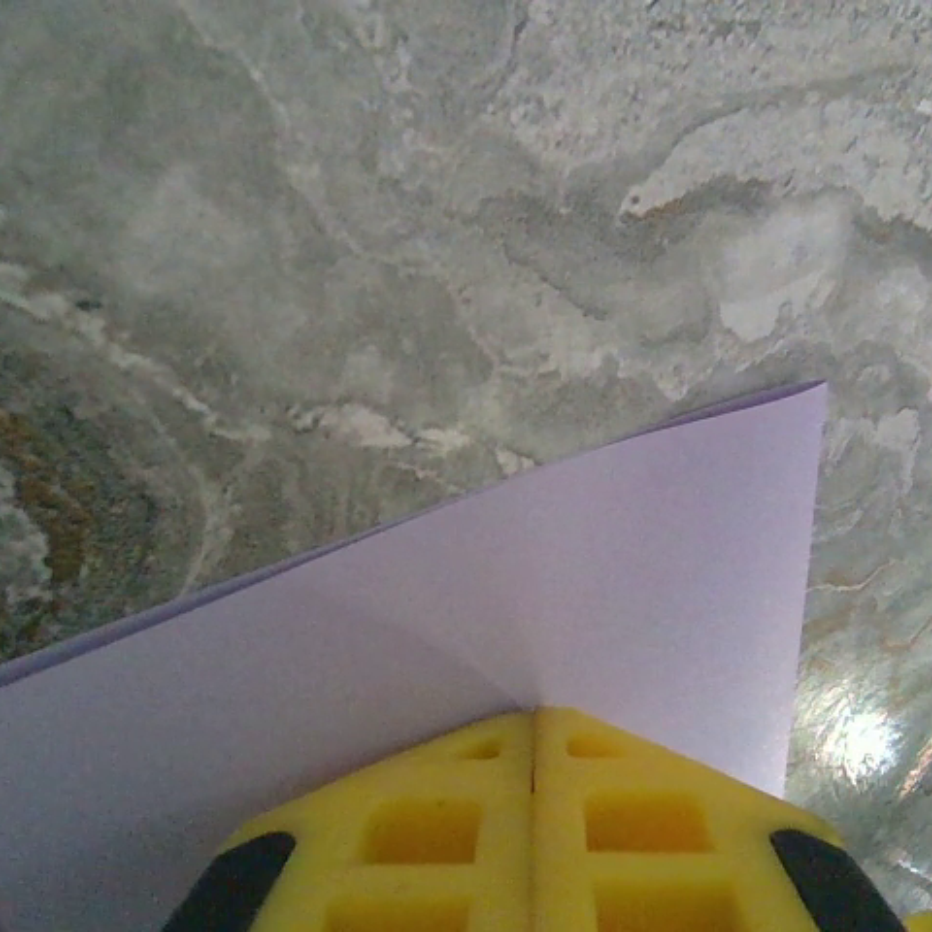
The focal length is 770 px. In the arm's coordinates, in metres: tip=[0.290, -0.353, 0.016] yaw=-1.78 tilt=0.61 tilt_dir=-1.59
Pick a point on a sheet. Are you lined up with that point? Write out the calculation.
Sheet: pixel (565, 564)
Going straight down, the gripper lands at: (523, 750)
Error right in the image ≈ 0.005 m
Error up in the image ≈ 0.025 m
Image right, in the arm's axes = (cos(yaw), sin(yaw)) = (cos(-1.78), sin(-1.78)) = (-0.208, -0.978)
Image up, in the arm's axes = (-sin(yaw), cos(yaw)) = (0.978, -0.208)
Move = error right × image right + error up × image up = 0.005 × (-0.208, -0.978) + 0.025 × (0.978, -0.208) = (0.023, -0.010) m
New position = tip + move = (0.290, -0.353) + (0.023, -0.010) = (0.313, -0.363) m
Distance to move = √(0.023² + (-0.010)²) = 0.025 m
Lined up (within 0.02 m)? 0.025 ≥ 0.02, so no
